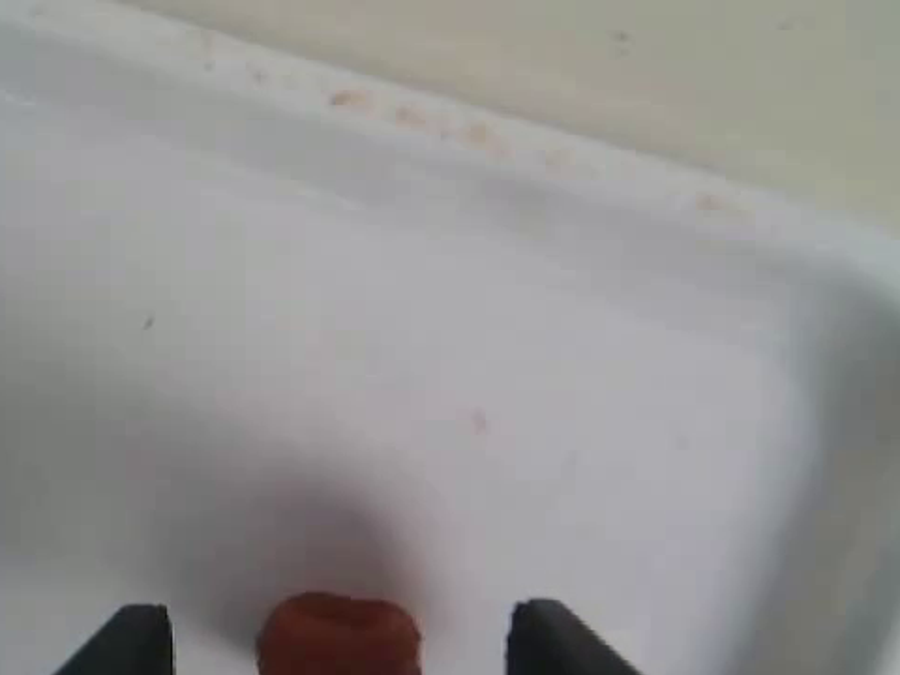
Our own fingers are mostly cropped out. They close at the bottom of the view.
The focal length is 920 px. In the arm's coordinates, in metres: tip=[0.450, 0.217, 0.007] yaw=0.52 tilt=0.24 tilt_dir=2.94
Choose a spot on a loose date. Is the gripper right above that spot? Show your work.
Loose date: at (338, 670)
Spot straight below the gripper: (351, 652)
Offset right in the image ~ -0.001 m
Offset up in the image ~ -0.003 m
Image right, in the arm's axes = (cos(yaw), sin(yaw)) = (cos(0.52), sin(0.52)) = (0.868, 0.497)
Image up, in the arm's axes = (-sin(yaw), cos(yaw)) = (-0.497, 0.868)
Move = offset right * image right + offset up * image up = -0.001 * (0.868, 0.497) + (-0.003) * (-0.497, 0.868) = (0.001, -0.003) m
Goal = tip + move = (0.450, 0.217) + (0.001, -0.003) = (0.451, 0.214) m
Distance to move = sqrt(0.001**2 + (-0.003)**2) = 0.003 m
Lined up (within 0.02 m)? 0.003 < 0.02, so yes
